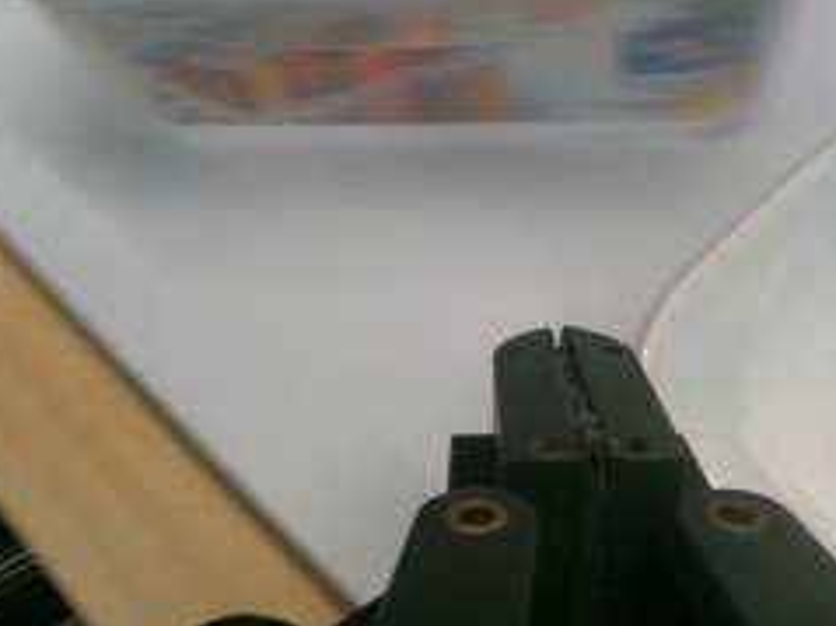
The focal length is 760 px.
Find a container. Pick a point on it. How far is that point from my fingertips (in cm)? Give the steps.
Where the fingertips would meet: at (552, 393), depth ≈ 11.2 cm
Container: at (306, 26), depth ≈ 17.6 cm
Forward = object depth − fingertip depth = 17.6 − 11.2 = 6.4 cm
Right of the fingertips ≈ -5.2 cm
Down from the fingertips ≈ -8.1 cm
Distance = √(forward² + right² + down²) = √(6.4² + (-5.2)² + (-8.1)²) = 11.6 cm
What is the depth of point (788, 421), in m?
0.165
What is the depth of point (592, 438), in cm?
8.5
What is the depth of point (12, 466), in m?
0.195
